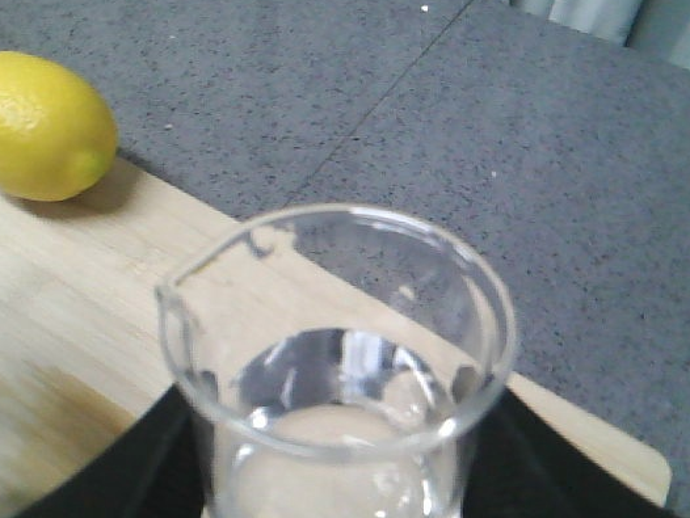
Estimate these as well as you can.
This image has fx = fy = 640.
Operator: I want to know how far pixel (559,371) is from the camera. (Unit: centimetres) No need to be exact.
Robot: ~31 cm.
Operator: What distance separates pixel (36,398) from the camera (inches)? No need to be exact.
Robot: ~10 in.
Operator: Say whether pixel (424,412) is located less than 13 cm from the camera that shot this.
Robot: Yes.
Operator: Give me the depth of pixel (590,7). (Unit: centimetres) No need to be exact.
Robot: ~49 cm.
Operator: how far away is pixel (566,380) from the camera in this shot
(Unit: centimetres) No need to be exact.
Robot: ~31 cm.
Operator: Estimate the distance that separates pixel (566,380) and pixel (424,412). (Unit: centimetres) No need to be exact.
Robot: ~23 cm.
